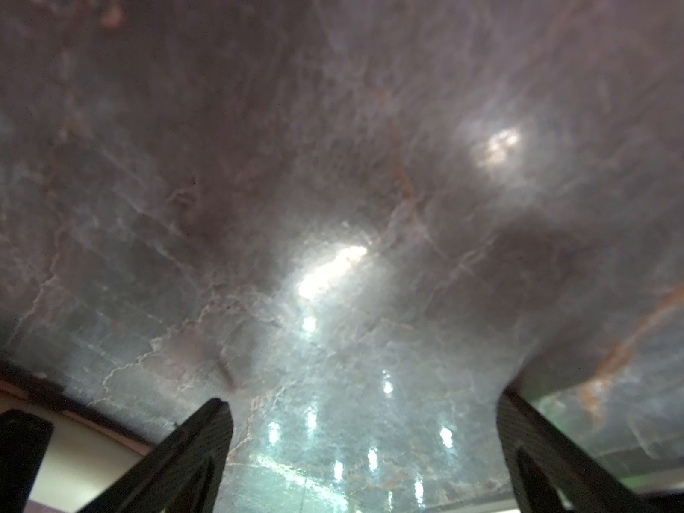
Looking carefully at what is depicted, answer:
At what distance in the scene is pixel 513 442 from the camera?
8.5 centimetres

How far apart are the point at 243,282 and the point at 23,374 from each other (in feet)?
0.357

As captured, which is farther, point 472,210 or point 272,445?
point 272,445

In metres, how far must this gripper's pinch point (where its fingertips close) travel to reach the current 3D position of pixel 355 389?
0.009

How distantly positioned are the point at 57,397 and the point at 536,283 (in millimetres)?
179

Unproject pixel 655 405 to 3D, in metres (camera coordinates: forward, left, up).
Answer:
(0.086, -0.101, -0.044)

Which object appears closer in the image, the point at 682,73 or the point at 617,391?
the point at 682,73

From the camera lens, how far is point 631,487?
0.118 m

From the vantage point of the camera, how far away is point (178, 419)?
12.5 cm

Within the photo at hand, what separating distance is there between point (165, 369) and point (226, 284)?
5.1 cm

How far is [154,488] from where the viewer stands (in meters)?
0.066

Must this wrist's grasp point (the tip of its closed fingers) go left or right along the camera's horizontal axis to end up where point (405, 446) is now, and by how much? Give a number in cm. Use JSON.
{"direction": "right", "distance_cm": 2.0}

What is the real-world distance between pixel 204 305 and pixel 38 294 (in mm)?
50

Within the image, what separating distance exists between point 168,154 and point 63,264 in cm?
4.9

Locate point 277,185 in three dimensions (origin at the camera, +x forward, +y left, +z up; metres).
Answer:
(0.061, 0.013, 0.014)

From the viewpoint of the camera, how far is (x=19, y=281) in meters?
0.087

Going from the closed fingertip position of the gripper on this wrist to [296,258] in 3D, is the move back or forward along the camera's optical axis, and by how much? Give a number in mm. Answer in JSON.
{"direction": "back", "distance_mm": 24}

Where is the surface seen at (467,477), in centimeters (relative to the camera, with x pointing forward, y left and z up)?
(12.9, -5.8, -9.5)

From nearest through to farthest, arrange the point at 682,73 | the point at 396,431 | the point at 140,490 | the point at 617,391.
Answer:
the point at 682,73
the point at 140,490
the point at 617,391
the point at 396,431

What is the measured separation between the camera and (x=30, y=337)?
103mm

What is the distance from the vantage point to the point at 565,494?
63 mm

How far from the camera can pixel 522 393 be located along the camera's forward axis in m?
0.090

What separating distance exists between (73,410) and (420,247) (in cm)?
16.0

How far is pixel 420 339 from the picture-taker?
0.268 feet

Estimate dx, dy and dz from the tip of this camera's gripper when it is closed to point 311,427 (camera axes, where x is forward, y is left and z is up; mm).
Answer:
(22, 19, -14)

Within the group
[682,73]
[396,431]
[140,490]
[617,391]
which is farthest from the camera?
[396,431]
